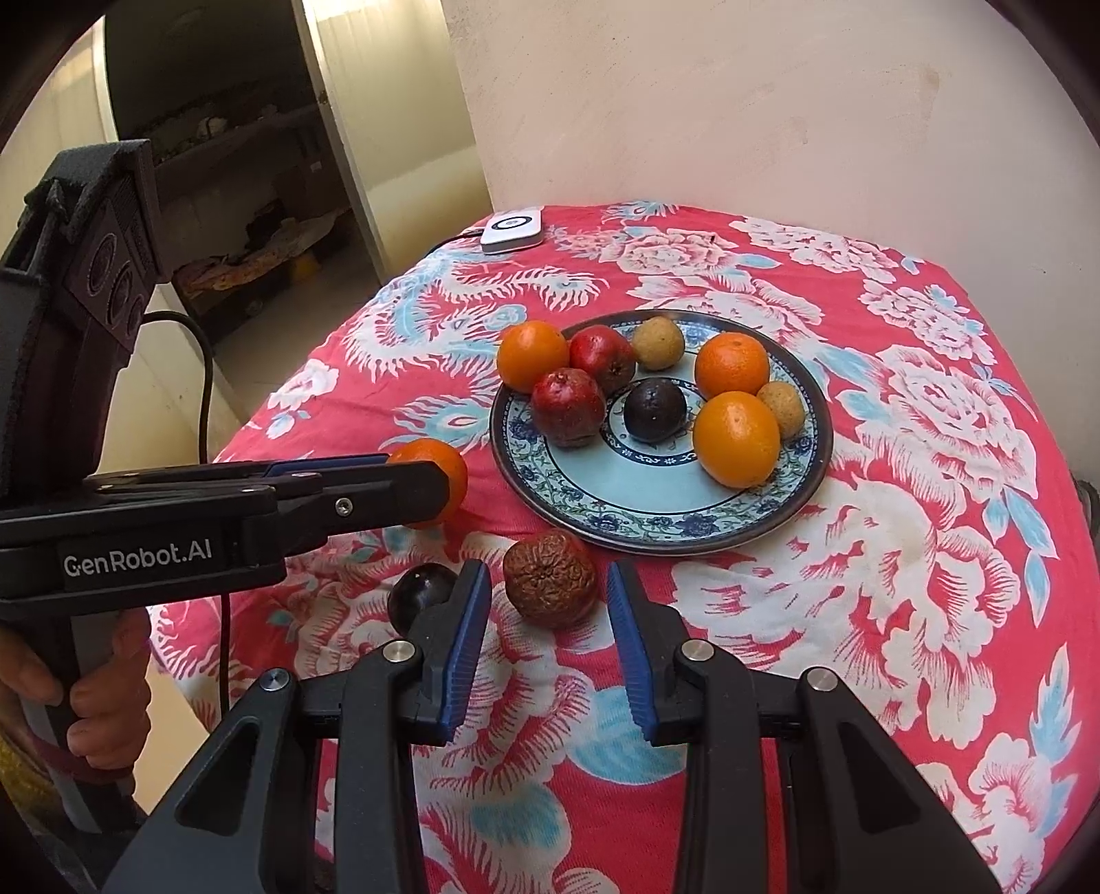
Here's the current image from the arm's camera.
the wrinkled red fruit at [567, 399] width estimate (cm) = 2.9
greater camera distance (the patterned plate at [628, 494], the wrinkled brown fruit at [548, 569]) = patterned plate
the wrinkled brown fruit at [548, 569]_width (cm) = 2.8
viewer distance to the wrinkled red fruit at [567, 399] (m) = 0.159
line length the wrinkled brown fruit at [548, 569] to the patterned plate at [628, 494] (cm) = 5.2
